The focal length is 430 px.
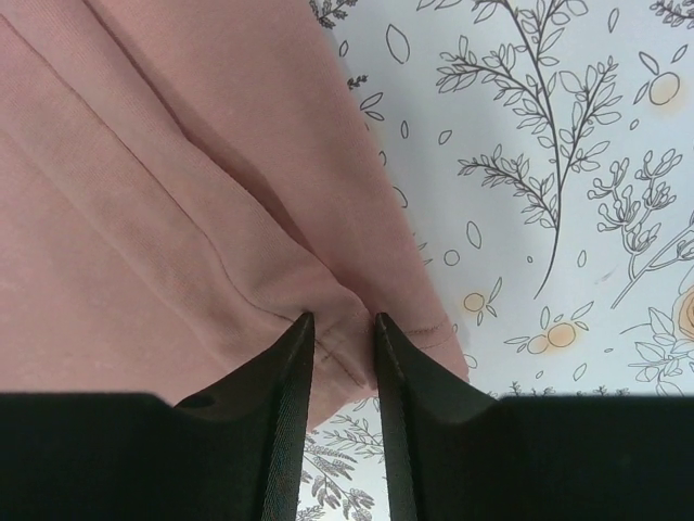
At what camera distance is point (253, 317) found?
5.92 inches

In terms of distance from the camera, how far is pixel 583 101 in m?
0.128

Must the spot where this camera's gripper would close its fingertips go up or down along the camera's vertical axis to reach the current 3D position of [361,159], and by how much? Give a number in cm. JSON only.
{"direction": "up", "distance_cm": 5.1}

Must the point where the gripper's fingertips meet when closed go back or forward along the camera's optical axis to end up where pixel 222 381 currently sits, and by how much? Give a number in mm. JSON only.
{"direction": "back", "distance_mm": 62}

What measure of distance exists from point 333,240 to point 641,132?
4.08 inches

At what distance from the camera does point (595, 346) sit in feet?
0.579

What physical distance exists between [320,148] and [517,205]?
0.229ft

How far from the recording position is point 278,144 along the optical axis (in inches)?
4.96

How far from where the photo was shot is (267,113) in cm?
12.2

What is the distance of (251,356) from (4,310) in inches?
3.64

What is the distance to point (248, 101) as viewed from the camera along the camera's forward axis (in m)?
0.120

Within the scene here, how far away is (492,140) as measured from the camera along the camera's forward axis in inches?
5.25

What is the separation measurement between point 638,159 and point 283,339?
0.127 metres

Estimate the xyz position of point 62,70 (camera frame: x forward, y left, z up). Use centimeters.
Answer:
(11.2, 7.6, 5.2)

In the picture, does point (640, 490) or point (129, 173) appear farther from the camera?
point (129, 173)

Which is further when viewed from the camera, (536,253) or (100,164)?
(536,253)

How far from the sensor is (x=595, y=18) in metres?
0.118

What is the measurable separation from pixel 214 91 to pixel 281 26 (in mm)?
26

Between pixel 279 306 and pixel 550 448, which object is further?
pixel 279 306

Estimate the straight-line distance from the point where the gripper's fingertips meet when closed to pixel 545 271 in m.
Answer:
0.078

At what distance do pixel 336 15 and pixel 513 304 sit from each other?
0.118 m

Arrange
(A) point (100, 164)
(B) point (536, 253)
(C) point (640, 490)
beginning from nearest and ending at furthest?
(C) point (640, 490)
(A) point (100, 164)
(B) point (536, 253)

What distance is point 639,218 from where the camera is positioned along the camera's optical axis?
5.83 inches

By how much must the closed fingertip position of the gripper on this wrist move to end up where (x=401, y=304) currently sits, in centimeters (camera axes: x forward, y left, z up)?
(0.0, -2.0, 0.5)

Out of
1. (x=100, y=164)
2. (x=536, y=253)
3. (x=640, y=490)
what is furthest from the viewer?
(x=536, y=253)

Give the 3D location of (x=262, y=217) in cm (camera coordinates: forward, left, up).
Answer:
(13.4, 2.6, 1.5)

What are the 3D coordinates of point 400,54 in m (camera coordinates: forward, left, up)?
(0.121, -0.015, 0.060)
